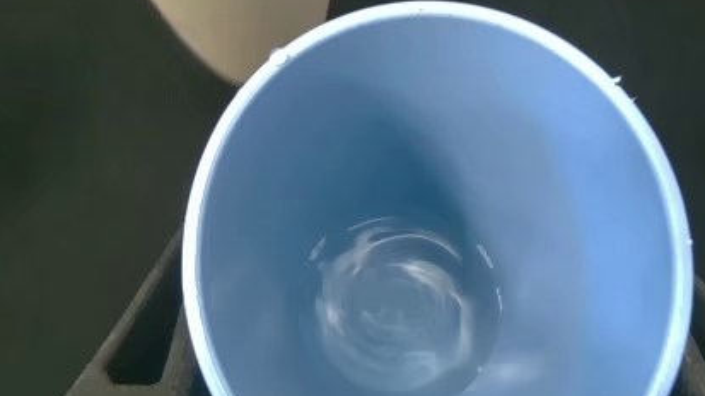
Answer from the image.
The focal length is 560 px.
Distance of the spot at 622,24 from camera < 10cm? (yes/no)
no
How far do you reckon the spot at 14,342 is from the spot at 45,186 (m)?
0.066m
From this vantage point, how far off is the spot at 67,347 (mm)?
223mm
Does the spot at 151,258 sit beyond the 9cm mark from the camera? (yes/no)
yes
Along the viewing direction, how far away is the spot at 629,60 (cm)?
26.0cm
